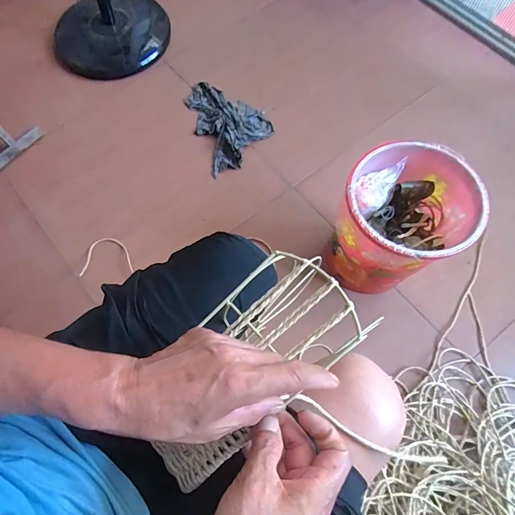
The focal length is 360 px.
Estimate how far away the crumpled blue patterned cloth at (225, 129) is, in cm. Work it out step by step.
Edge pixels: (200, 82), (238, 169)
Real span ≈ 27.4 cm
Span in the image = sqrt((238 - 200)^2 + (169 - 82)^2) = 95 px
Depth = focal length * real span / span in the image = 360 * 27.4 / 95 = 103.8 cm
